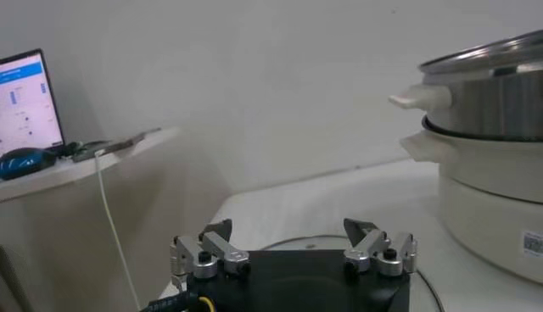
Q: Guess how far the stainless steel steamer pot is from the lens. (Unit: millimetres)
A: 235 mm.
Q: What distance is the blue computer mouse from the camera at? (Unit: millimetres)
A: 400 mm.
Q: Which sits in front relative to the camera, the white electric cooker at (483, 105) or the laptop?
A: The white electric cooker.
